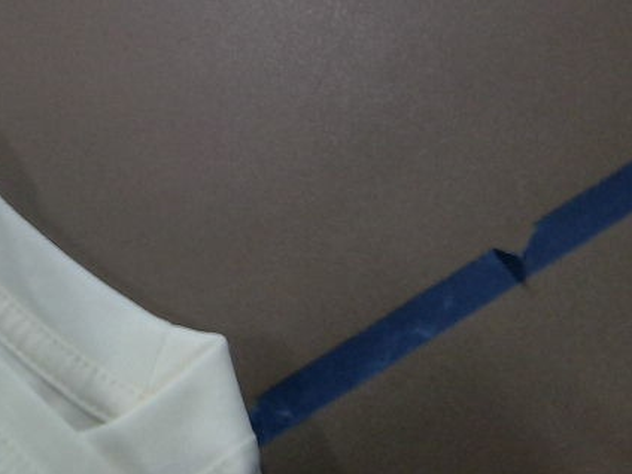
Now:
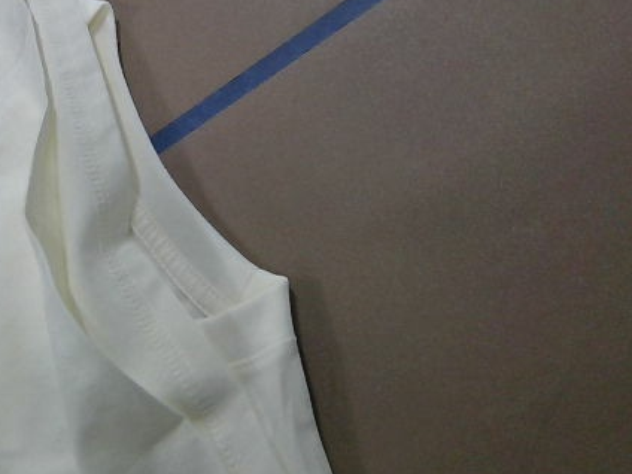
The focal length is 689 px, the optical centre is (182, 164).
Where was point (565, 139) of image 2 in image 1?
out of view
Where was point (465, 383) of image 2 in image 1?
out of view
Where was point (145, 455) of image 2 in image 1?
out of view
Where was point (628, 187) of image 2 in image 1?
out of view
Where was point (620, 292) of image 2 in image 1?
out of view
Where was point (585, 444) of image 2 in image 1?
out of view
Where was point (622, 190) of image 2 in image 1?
out of view
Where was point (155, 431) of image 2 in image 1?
out of view
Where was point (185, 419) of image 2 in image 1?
out of view
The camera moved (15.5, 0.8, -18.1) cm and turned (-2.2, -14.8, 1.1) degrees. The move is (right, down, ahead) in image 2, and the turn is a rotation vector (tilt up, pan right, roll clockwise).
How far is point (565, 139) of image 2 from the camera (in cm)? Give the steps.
Match in image 1: out of view, so can't triangulate
Estimated depth ~ 24.0 cm
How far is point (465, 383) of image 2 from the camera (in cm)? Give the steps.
Match in image 1: out of view, so can't triangulate
Estimated depth ~ 23.4 cm
